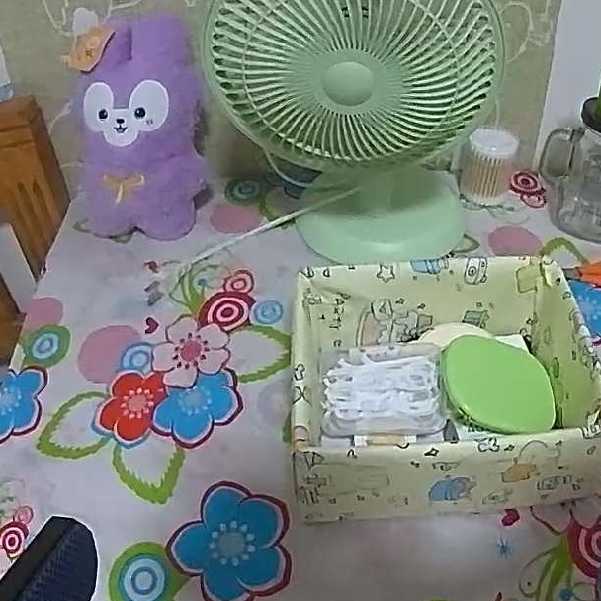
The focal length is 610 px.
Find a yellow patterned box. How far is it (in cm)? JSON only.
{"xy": [385, 303], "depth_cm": 44.5}
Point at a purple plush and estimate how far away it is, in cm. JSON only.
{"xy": [142, 174], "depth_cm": 54.8}
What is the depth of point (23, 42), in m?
0.515
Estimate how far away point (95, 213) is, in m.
0.584
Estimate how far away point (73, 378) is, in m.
0.487
